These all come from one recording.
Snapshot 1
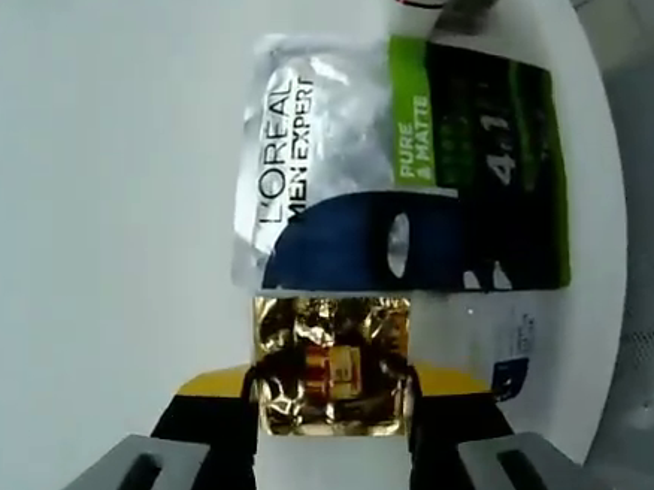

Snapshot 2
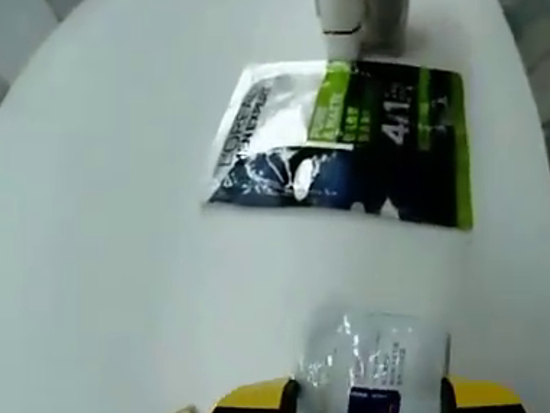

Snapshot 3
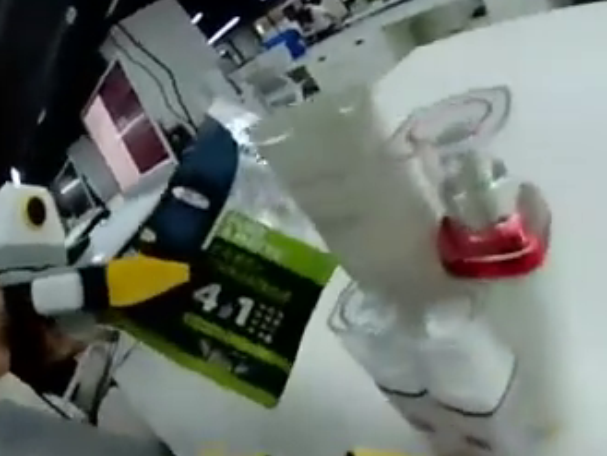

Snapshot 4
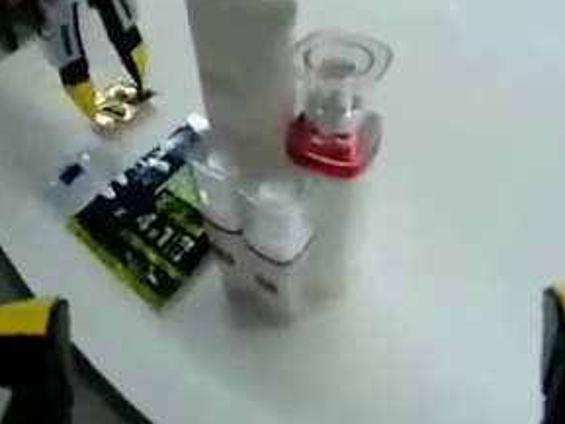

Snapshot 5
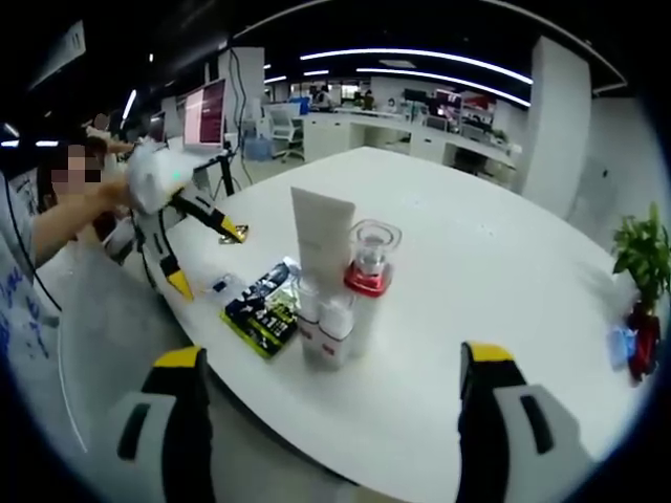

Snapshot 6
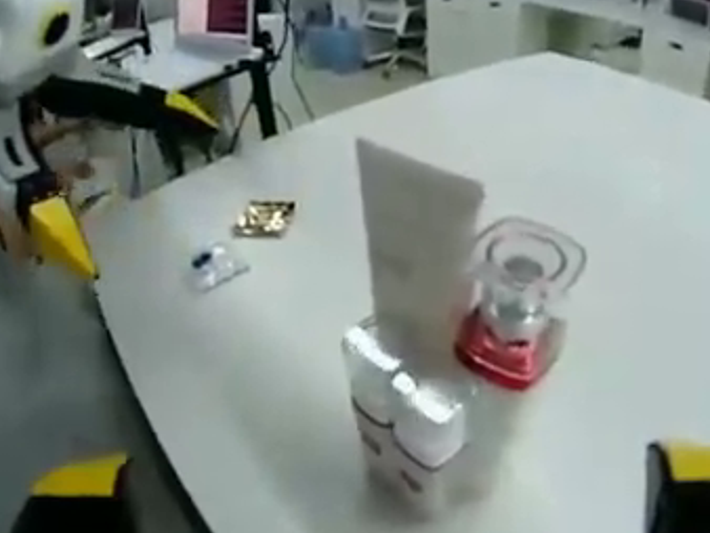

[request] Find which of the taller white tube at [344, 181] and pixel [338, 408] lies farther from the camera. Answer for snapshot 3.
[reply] pixel [338, 408]
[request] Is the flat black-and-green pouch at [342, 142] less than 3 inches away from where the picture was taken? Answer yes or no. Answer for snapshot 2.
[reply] No
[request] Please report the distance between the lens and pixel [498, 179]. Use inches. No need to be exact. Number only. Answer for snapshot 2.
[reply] 6
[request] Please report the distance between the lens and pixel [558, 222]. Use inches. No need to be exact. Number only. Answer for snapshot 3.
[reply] 10
